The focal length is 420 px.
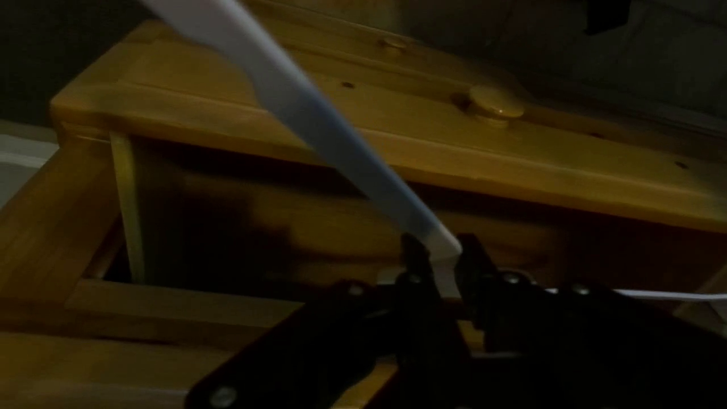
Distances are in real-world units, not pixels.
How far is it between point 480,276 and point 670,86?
113.6cm

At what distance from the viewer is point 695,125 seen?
0.986 metres

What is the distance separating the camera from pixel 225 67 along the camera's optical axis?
0.283 metres

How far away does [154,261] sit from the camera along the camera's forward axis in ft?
1.065

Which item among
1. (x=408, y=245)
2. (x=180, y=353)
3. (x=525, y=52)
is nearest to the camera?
(x=408, y=245)

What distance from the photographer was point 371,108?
28.3 centimetres

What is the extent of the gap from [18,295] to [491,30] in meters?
0.919

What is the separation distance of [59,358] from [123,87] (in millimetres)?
147

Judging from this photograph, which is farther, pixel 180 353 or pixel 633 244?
pixel 633 244

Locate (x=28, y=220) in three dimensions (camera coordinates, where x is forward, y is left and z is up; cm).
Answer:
(31.5, 25.5, -1.0)

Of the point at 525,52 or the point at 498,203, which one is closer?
the point at 498,203

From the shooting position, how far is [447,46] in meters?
0.924

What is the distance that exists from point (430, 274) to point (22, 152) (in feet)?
3.556

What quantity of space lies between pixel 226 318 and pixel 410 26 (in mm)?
794

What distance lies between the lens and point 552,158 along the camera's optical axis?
294 mm

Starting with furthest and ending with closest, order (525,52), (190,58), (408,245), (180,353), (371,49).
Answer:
(525,52) > (371,49) > (190,58) > (180,353) > (408,245)

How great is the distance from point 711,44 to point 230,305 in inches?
45.77

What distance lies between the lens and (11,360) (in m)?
0.193

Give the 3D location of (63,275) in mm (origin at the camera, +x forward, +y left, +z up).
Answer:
(284, 206, -47)

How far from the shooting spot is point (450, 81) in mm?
673

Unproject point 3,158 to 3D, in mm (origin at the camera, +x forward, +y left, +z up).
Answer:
(875, 759, 101)

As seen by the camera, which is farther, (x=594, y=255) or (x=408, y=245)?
(x=594, y=255)

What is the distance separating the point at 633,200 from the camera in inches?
11.26
